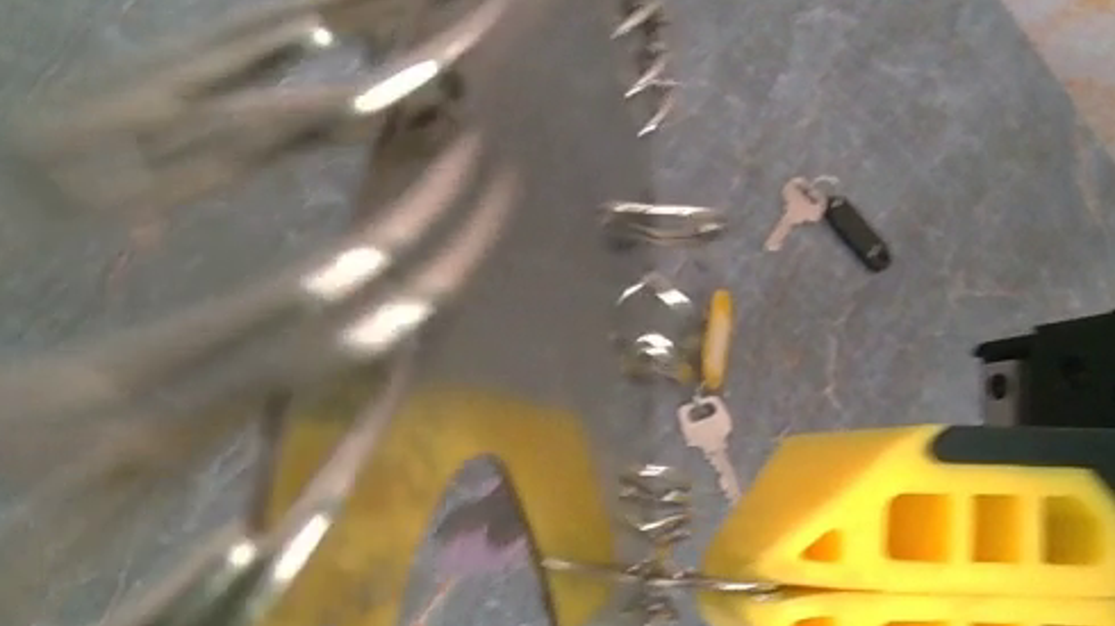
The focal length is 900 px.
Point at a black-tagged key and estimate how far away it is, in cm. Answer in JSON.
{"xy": [849, 226], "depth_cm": 47.8}
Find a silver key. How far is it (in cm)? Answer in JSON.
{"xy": [704, 419], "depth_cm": 40.7}
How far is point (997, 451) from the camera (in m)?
0.134
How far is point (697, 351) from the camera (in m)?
0.414
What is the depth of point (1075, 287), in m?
0.558
